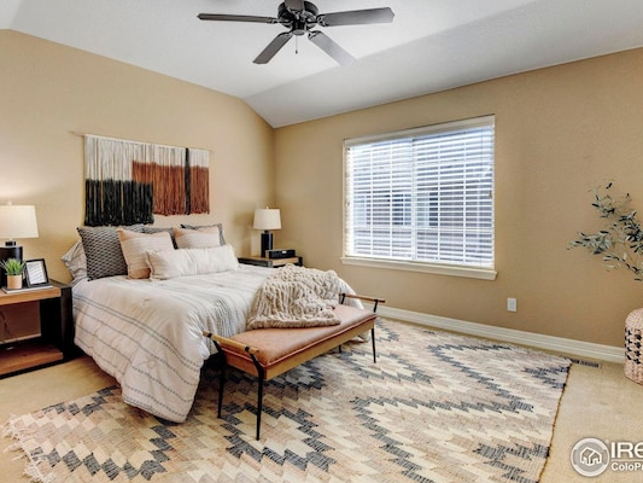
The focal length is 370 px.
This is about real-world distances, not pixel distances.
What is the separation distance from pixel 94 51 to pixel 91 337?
8.70ft

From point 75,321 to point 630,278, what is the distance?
443 cm

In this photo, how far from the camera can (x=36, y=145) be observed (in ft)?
11.1

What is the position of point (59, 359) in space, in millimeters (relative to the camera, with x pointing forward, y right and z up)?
(3018, -2066, -930)

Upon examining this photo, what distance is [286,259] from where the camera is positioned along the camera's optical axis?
489cm

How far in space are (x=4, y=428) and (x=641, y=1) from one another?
4.68 m

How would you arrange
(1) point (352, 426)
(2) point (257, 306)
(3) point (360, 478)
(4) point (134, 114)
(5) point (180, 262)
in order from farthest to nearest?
(4) point (134, 114)
(5) point (180, 262)
(2) point (257, 306)
(1) point (352, 426)
(3) point (360, 478)

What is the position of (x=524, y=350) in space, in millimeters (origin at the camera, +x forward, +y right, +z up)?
(3149, 1742, -937)

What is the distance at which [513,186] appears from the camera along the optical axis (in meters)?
3.36

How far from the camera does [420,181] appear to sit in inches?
157

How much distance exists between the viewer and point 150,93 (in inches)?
159

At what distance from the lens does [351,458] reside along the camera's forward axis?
70.0 inches

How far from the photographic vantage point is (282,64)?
3.84 metres

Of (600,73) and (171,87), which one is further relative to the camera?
(171,87)

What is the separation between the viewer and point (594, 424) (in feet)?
6.68

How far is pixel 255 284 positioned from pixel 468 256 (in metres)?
2.13

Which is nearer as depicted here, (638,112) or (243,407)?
(243,407)

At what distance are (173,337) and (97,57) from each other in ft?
10.0

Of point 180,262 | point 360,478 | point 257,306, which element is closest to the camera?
point 360,478

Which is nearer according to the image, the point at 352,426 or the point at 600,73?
the point at 352,426

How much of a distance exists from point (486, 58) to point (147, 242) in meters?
3.45

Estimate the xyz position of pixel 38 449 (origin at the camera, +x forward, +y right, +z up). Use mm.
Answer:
(1897, -1404, -1033)

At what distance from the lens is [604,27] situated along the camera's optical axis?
8.73 ft
